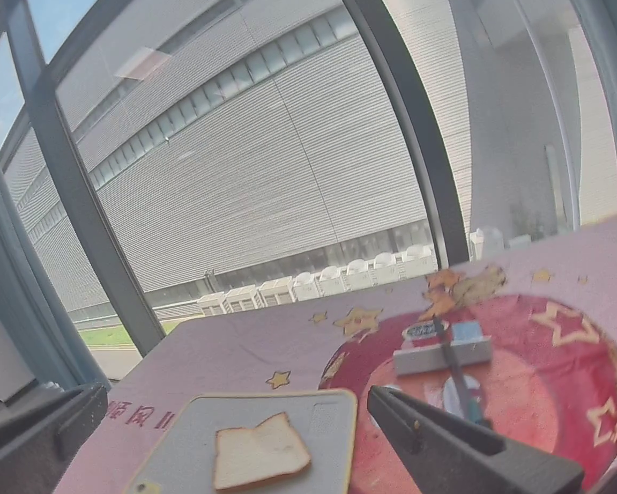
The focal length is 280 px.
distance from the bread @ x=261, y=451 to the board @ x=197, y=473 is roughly 8.4 centimetres
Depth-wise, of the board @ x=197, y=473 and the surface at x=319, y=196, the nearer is the board @ x=197, y=473.
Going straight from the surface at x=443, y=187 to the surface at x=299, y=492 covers 72.6 centimetres.
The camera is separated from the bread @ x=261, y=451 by 25.1 centimetres.
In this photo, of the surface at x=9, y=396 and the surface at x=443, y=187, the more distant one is the surface at x=9, y=396.
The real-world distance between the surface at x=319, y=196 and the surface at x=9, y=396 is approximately 345.6 centimetres.
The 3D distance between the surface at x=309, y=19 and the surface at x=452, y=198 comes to 67.8 centimetres.
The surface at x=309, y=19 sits 74.7 centimetres from the camera.
